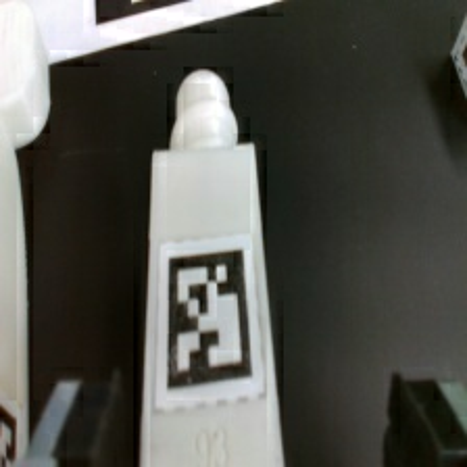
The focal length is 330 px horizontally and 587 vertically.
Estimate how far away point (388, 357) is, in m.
0.110
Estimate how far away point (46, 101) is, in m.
0.128
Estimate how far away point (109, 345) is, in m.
0.109
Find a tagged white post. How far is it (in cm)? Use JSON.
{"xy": [209, 230], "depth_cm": 8.7}
